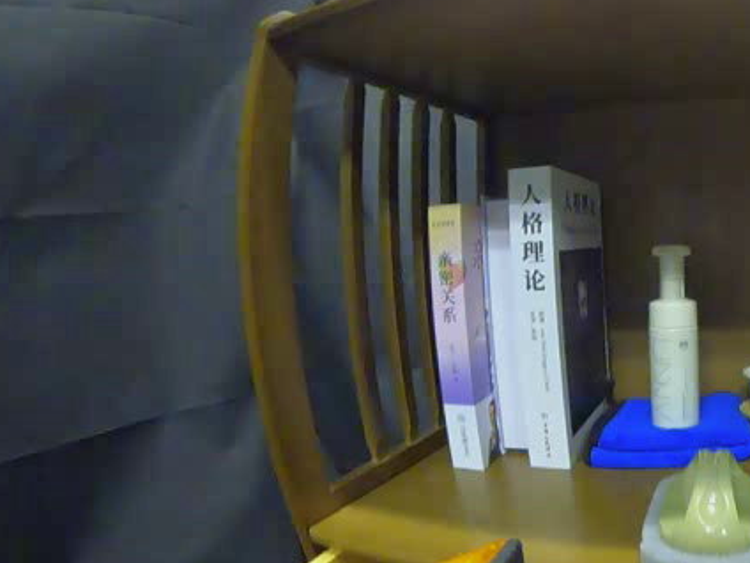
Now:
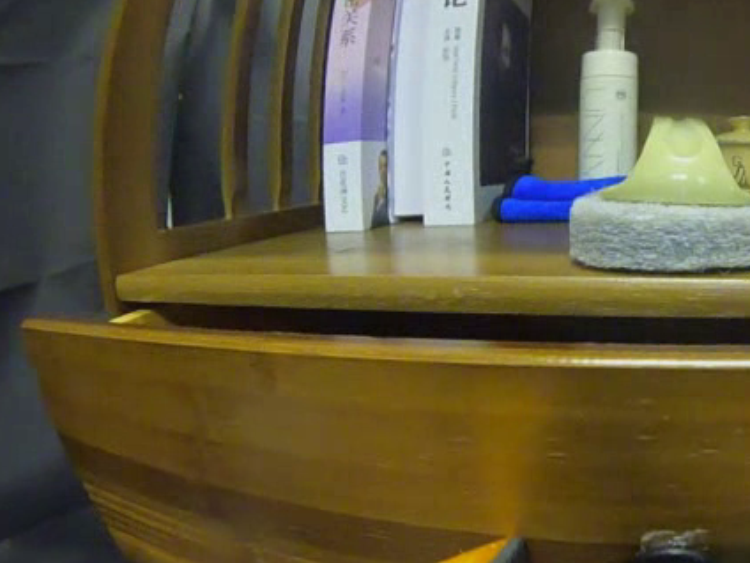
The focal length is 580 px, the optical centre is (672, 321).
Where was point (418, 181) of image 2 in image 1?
[523, 435]
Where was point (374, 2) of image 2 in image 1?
[465, 280]
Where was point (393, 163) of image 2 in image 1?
[501, 413]
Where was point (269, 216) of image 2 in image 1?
[406, 451]
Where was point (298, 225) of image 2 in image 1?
[430, 451]
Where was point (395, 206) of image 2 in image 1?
[505, 443]
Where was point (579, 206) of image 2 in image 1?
[645, 539]
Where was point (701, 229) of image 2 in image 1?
out of view
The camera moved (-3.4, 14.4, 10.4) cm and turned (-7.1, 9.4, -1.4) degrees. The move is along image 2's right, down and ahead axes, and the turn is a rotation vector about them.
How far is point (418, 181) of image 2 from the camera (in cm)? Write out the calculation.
Same point in image 1: (523, 435)
Lens distortion: too large to triangulate
Depth by eye: about 34.5 cm
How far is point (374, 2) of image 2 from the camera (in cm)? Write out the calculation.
Same point in image 1: (465, 280)
Lens distortion: too large to triangulate
Depth by eye: about 28.1 cm
